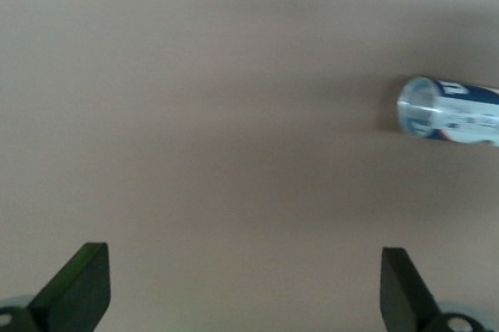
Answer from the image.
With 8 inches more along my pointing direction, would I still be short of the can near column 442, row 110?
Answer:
yep
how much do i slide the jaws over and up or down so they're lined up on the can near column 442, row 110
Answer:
right: 8.0 inches; up: 0.6 inches
